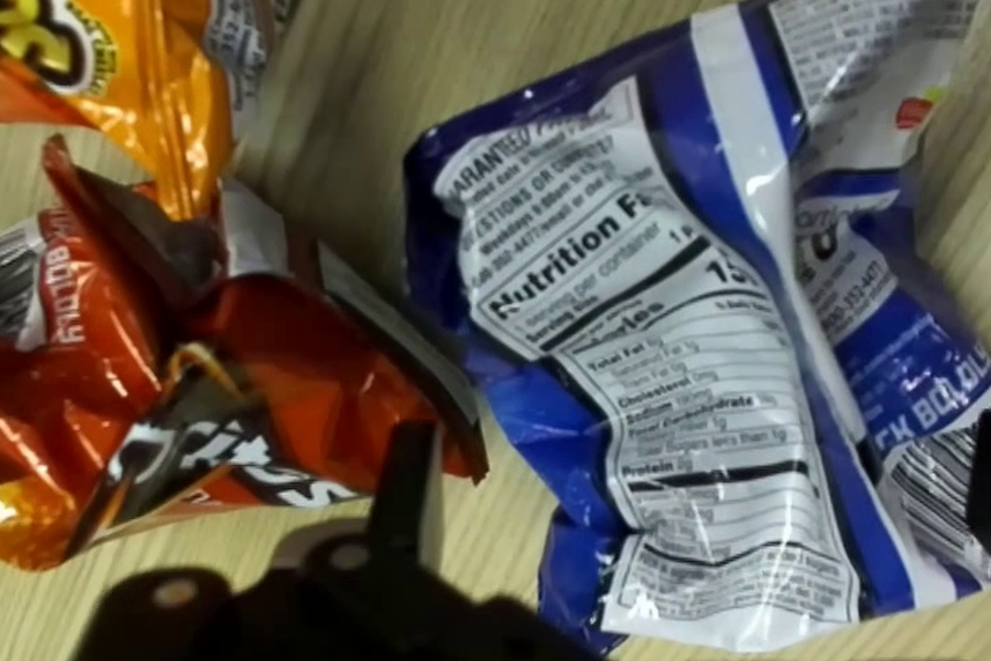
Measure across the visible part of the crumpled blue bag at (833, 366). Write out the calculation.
Real span ≈ 11.3 cm
Edge pixels: (684, 19), (936, 604)
Apparent span = sqrt((936 - 684)^2 + (604 - 19)^2) = 637 px
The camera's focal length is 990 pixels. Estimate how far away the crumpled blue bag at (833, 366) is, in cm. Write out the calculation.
Depth = focal length * real span / apparent span = 990 * 11.3 / 637 = 17.6 cm
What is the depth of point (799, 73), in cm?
14.4
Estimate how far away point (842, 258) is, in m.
0.181
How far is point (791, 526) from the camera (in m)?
0.181
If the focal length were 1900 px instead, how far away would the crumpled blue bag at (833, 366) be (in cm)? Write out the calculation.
Depth = focal length * real span / apparent span = 1900 * 11.3 / 637 = 33.7 cm
